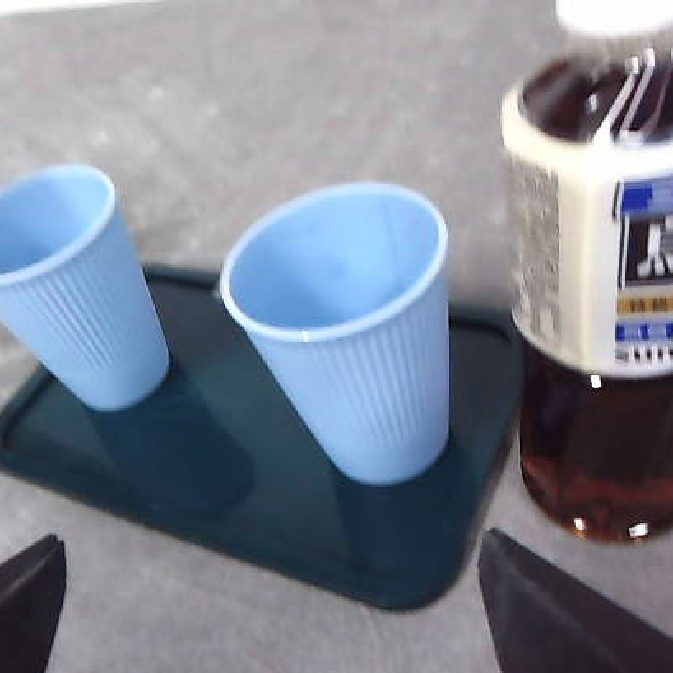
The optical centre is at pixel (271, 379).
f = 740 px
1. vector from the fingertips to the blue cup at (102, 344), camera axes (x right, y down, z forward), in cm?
-8.2, -4.6, 23.3
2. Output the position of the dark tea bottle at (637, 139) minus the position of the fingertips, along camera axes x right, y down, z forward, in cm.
8.0, -8.3, 4.3
